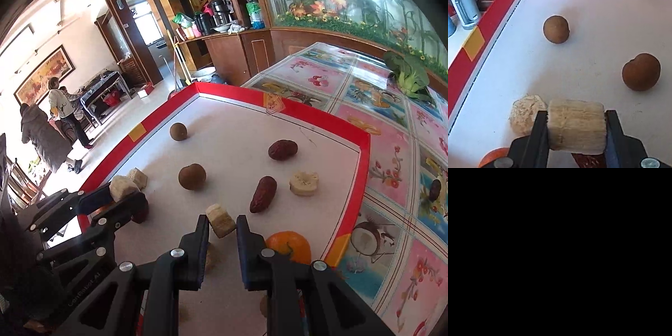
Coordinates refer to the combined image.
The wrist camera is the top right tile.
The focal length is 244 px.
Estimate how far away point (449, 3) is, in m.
1.45
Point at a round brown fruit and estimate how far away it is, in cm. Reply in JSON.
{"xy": [640, 71], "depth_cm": 14.9}
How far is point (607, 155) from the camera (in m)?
0.10
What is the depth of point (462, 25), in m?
1.50
